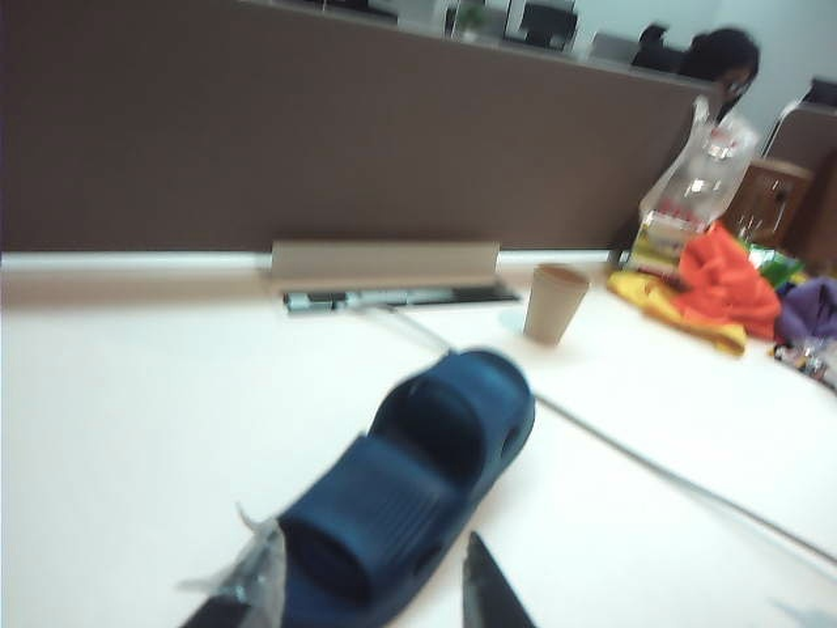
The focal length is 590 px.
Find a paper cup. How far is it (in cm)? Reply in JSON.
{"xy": [559, 288], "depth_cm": 76.8}
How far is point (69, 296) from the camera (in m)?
0.682
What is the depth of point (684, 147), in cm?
103.8
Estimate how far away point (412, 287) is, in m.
0.887
